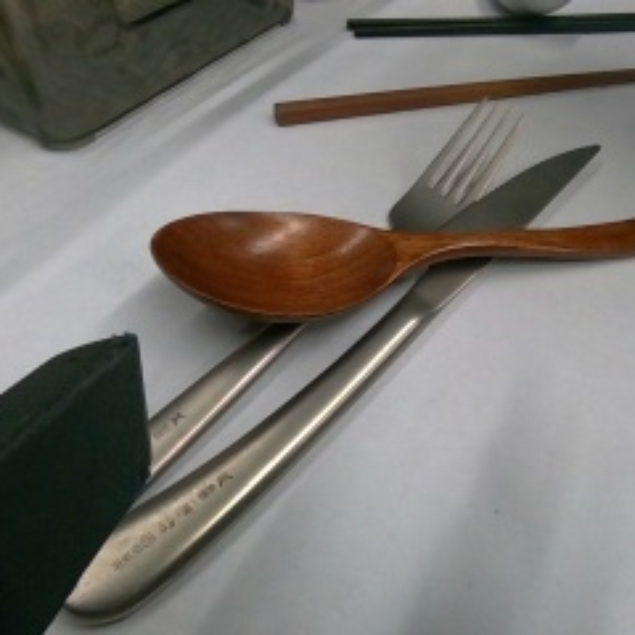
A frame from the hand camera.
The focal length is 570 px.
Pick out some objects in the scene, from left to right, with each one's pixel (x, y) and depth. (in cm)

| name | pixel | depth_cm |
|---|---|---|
| silver table knife | [170, 527] | 12.2 |
| silver fork | [170, 527] | 12.2 |
| silver fork | [464, 168] | 22.4 |

